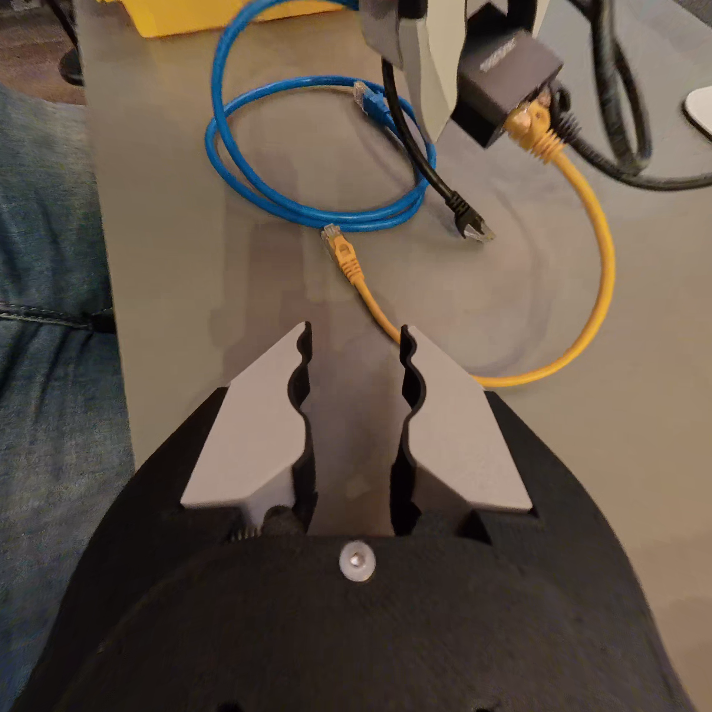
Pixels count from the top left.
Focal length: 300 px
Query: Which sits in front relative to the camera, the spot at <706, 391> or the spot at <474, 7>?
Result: The spot at <706, 391>
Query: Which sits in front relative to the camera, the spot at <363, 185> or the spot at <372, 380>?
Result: The spot at <372, 380>
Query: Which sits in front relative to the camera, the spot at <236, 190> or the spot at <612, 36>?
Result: The spot at <612, 36>
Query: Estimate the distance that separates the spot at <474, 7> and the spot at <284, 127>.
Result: 0.253 m
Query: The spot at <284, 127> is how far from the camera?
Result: 0.231 m
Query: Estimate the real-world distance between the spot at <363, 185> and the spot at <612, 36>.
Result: 0.136 m
